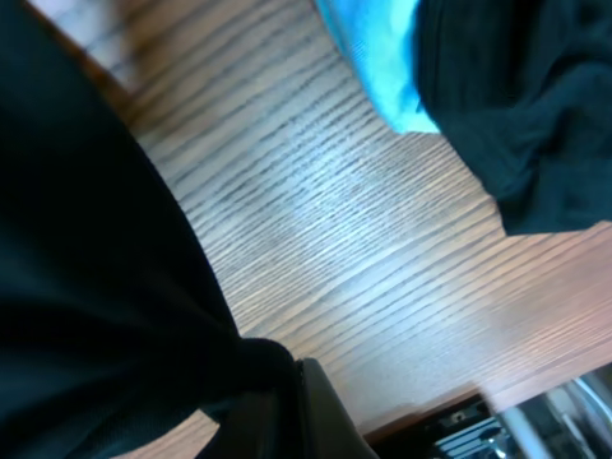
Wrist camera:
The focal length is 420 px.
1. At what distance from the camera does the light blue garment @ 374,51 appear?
About 4.4 in from the camera.
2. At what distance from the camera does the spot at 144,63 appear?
About 4.7 in from the camera.
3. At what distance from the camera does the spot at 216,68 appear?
About 4.9 in from the camera.
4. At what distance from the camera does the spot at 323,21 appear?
About 4.8 in from the camera.
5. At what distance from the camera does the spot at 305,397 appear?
About 2.8 in from the camera.
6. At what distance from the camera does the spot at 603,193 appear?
About 6.3 in from the camera.
